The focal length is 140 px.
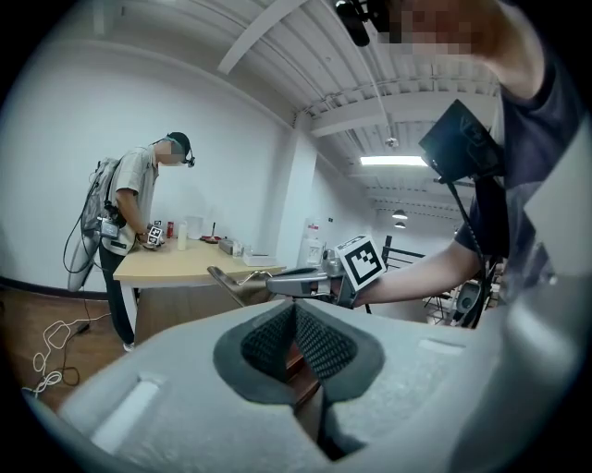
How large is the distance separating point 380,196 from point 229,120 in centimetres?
500.0

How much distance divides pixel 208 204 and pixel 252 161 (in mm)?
814

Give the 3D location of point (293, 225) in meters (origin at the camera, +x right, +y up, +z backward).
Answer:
(-0.033, 0.098, -2.156)

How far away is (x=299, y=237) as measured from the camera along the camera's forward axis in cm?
230.1

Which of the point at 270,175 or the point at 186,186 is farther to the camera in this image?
the point at 270,175

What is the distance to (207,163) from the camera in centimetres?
132.0

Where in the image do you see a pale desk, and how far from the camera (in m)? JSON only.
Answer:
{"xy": [185, 263], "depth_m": 0.667}

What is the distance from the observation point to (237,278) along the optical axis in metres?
0.751

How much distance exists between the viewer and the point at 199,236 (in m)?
1.281

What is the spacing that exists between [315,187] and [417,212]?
4.262 metres

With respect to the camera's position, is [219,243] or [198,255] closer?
[198,255]

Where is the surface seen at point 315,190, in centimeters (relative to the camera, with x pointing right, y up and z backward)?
(41.7, 86.3, -282.1)

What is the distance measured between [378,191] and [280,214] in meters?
4.331

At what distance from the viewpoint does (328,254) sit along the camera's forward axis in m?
0.253

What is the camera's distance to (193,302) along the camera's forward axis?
1.291 feet

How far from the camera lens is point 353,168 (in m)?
3.442

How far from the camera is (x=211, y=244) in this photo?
121.2 centimetres

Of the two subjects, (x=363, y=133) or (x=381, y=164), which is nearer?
(x=363, y=133)
